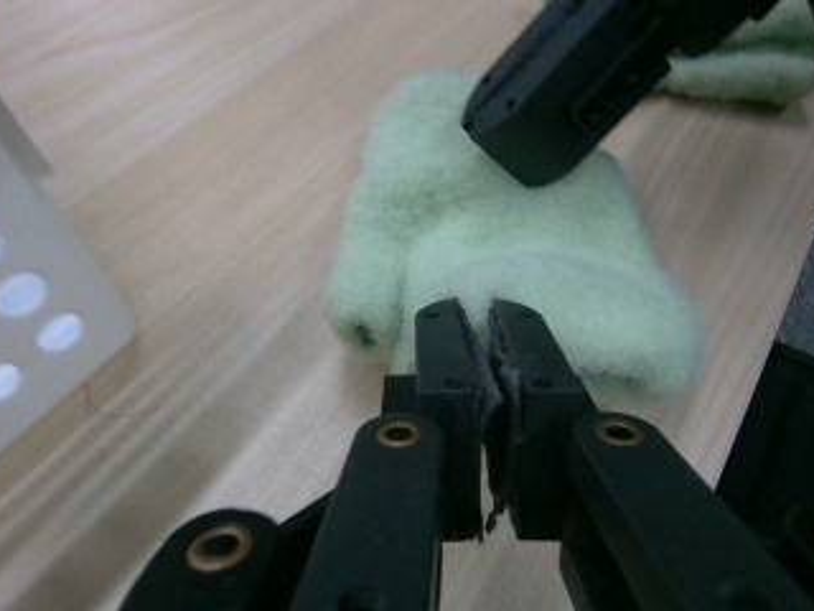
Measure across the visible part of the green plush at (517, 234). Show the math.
Physical span ~ 7.4 cm
Endpoints: (348, 212), (653, 252)
Span in the image = sqrt((653 - 348)**2 + (252 - 212)**2) = 308 px
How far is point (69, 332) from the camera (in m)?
0.119
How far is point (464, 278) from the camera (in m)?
0.105
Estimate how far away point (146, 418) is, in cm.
13.0
